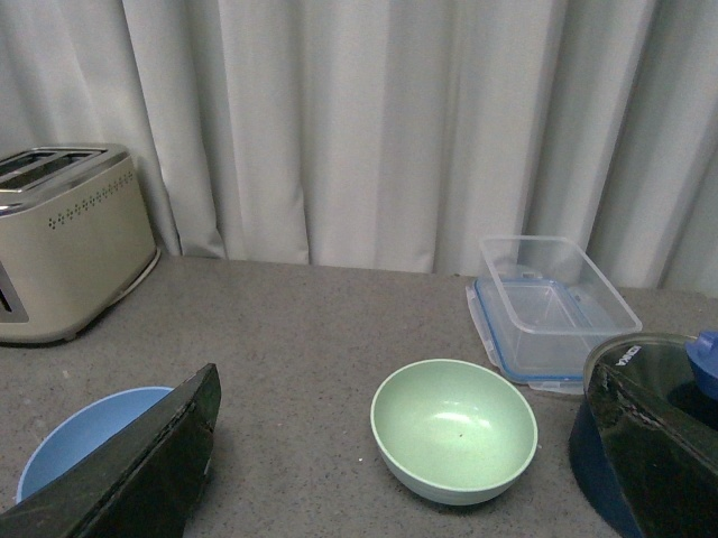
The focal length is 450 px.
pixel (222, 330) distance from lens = 56.8 centimetres
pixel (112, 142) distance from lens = 64.7 centimetres
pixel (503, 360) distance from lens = 49.6 centimetres
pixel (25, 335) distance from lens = 53.0 centimetres
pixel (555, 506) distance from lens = 36.0 centimetres
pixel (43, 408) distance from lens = 46.1 centimetres
